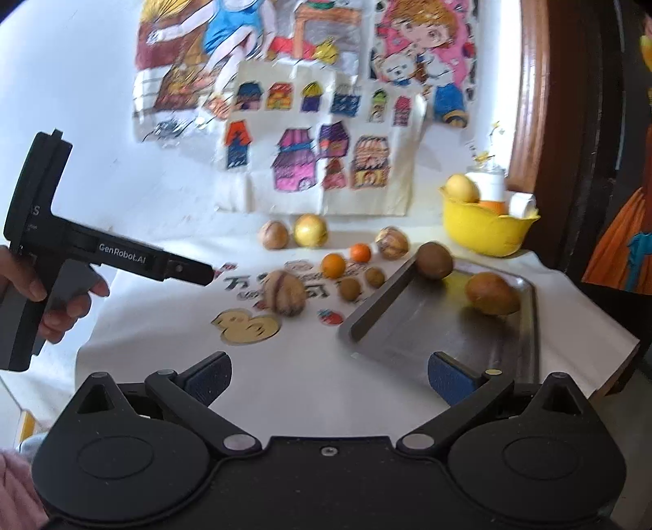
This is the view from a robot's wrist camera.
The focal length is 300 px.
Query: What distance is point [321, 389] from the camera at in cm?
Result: About 24.1cm
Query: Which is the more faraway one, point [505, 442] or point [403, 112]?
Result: Point [403, 112]
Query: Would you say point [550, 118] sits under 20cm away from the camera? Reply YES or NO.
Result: NO
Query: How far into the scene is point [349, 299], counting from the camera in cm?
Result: About 35.8cm
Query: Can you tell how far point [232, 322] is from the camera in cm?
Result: About 30.9cm
